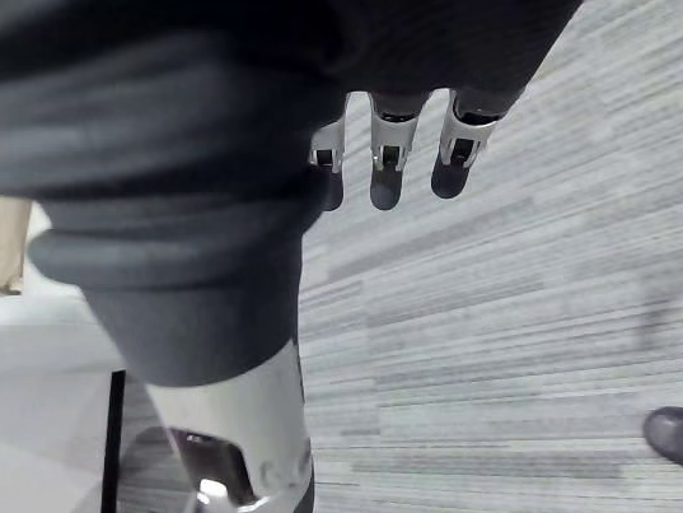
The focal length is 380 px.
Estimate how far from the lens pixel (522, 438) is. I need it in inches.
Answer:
21.2 inches.
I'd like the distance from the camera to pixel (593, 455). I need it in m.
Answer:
0.481 metres.
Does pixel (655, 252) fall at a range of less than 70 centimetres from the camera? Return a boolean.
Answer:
True
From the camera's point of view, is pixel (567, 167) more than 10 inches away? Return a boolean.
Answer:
True
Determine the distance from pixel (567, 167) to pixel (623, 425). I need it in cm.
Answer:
35.9 centimetres.
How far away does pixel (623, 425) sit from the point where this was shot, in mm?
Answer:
467 millimetres.
